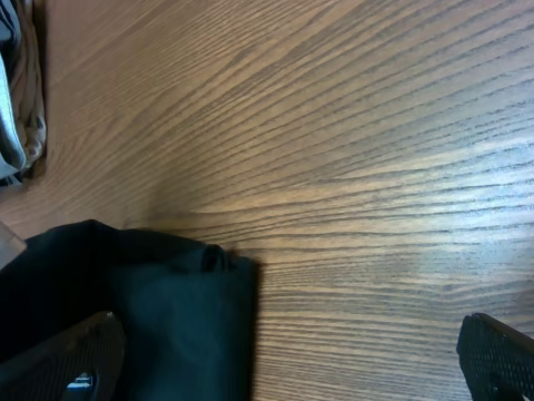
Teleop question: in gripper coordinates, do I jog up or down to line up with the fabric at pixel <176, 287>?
down

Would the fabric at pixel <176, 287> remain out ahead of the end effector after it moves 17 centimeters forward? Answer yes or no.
no

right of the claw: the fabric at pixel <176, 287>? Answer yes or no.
no

